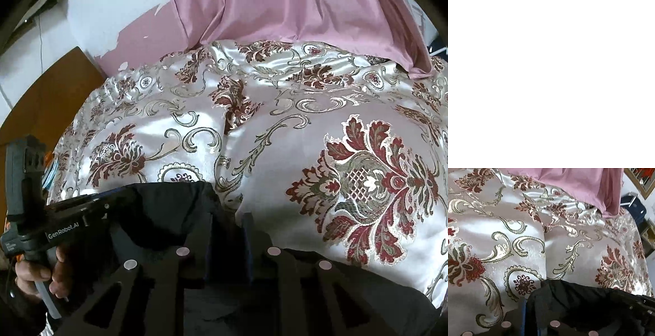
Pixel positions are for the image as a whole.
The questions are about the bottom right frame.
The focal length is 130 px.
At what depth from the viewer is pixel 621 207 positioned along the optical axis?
36.28 inches

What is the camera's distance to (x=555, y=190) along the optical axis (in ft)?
1.93

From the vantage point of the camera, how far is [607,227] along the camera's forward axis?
0.73m

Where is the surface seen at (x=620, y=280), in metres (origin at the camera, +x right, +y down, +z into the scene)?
(0.172, 0.063, 0.266)

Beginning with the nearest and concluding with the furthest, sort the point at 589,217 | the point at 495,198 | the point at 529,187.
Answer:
the point at 495,198 → the point at 529,187 → the point at 589,217

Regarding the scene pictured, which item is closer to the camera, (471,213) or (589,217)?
(471,213)

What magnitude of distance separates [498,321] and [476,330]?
0.113 feet

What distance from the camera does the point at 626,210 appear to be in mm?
913

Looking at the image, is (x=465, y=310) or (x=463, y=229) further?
(x=463, y=229)

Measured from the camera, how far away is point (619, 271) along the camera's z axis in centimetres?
28.1

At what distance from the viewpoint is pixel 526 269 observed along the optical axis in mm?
207

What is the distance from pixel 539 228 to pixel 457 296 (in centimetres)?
19.5

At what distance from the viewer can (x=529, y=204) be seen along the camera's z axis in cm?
29.4

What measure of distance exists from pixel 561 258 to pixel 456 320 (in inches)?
8.63

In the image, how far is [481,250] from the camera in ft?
0.54

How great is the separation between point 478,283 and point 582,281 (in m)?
0.19

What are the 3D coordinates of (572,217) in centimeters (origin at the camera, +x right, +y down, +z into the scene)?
(9.8, -16.0, 55.6)

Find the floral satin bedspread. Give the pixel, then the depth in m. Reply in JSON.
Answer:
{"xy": [450, 228], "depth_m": 0.139}
